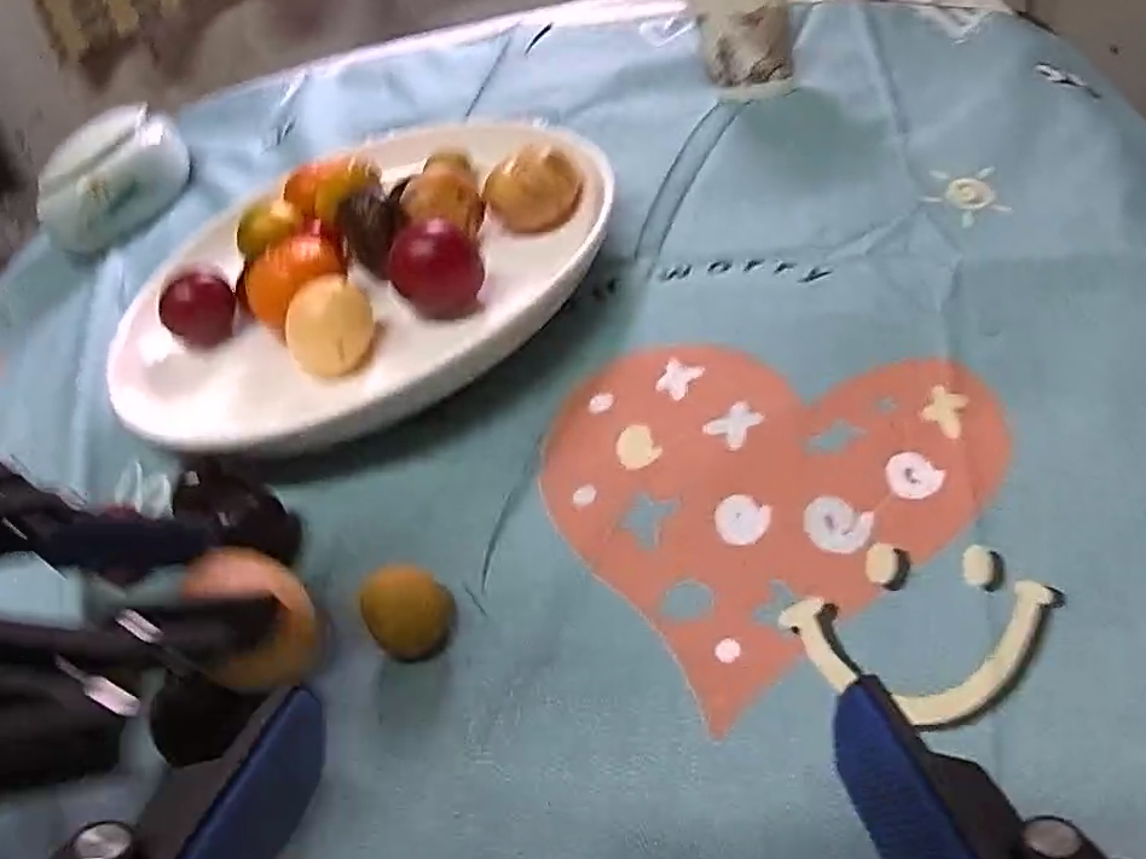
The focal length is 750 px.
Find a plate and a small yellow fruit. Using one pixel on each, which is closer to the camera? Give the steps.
Plate: pixel (237, 395), depth ≈ 30.4 cm
Small yellow fruit: pixel (405, 608), depth ≈ 20.8 cm
Depths: 20.8 < 30.4
Closer to the camera: small yellow fruit
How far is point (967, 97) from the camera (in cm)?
34.4
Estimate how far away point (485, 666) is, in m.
0.209
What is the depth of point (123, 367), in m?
0.303
